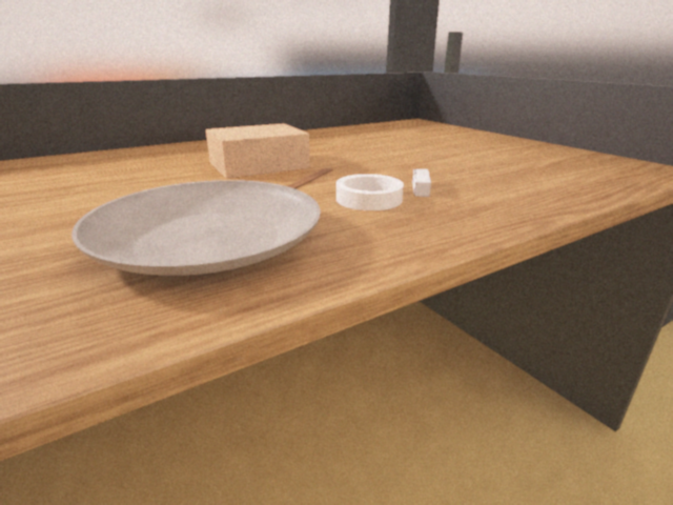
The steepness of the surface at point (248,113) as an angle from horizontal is 90°.
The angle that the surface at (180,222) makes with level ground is 1°.
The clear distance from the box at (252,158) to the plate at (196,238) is 5 inches.
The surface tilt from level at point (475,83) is 90°.
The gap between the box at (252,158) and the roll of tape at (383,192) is 6 inches.
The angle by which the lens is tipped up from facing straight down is 64°.
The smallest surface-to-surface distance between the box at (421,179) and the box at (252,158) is 8 inches.
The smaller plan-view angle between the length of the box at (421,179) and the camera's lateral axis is 82°.
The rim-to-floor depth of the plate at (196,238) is 1 inch.
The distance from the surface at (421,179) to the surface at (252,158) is 11 inches.
